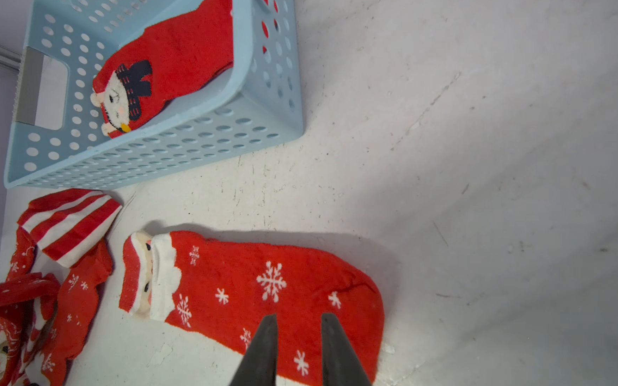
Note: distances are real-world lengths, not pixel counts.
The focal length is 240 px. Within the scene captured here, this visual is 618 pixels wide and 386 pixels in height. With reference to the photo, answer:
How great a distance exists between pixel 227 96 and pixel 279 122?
0.150 feet

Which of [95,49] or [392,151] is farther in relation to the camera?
[95,49]

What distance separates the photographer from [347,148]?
0.165 meters

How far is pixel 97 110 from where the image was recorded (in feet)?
0.912

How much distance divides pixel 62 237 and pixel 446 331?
35.8cm

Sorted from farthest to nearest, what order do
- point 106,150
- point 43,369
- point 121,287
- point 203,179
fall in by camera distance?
point 43,369, point 121,287, point 203,179, point 106,150

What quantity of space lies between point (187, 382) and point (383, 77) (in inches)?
10.76

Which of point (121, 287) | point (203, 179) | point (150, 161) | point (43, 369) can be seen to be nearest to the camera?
point (150, 161)

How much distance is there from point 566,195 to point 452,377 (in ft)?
0.328

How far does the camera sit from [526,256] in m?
0.121

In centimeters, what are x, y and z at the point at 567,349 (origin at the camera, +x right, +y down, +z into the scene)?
(11.4, 6.5, 11.2)

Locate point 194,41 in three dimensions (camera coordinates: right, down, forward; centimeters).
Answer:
(-10.9, -13.4, 21.8)

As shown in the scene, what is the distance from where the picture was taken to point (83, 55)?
0.273 meters

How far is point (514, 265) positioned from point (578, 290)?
0.023 metres

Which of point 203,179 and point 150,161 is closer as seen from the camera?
point 150,161

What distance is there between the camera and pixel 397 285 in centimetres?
14.3

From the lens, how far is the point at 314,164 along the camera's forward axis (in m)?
0.174

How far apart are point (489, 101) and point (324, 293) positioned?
0.140 metres

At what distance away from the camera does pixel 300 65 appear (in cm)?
18.9

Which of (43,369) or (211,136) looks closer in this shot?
(211,136)

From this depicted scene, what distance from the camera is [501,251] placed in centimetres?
12.5

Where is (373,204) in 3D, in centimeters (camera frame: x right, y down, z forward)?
(4.1, 0.7, 15.3)

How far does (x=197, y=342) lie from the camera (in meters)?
0.198
